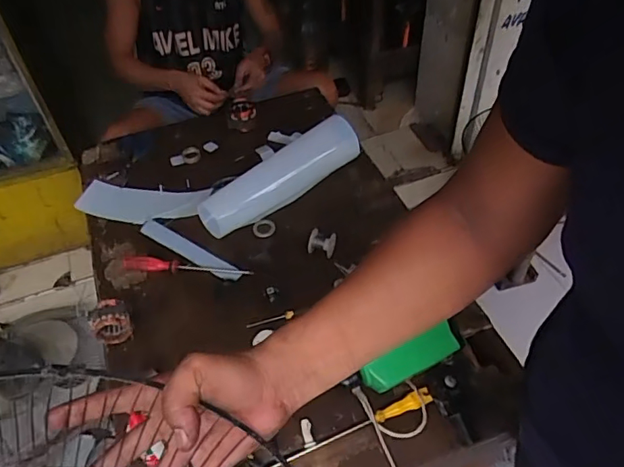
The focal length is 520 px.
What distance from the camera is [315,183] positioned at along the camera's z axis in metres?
1.162

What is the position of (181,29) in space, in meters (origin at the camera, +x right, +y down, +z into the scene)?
(-0.361, -0.564, 1.425)

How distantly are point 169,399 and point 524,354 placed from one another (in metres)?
0.491

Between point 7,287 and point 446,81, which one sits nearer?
point 7,287

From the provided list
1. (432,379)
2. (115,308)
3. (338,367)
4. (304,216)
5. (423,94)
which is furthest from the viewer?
(423,94)

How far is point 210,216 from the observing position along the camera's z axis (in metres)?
1.079

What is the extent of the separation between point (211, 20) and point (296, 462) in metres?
1.179

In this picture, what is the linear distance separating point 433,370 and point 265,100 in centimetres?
86.8

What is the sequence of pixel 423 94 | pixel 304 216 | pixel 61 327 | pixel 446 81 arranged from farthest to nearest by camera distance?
pixel 423 94 → pixel 446 81 → pixel 61 327 → pixel 304 216

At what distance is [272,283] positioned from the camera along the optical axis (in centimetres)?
98.5

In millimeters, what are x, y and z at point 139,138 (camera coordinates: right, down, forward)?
(-438, -243, 1310)

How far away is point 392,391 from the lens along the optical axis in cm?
81.6

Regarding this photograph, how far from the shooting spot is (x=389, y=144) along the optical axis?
6.736 feet

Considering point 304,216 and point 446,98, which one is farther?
point 446,98

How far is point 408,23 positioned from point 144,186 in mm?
1306

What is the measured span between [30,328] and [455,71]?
65.45 inches

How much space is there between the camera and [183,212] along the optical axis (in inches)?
44.31

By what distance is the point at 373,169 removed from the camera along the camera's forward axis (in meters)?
1.187

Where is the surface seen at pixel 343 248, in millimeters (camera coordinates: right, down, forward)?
(63, 29, 1031)

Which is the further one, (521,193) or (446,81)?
(446,81)

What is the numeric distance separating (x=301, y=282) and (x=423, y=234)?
0.567 metres

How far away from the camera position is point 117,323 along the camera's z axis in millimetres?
888

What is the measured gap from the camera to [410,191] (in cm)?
188.6
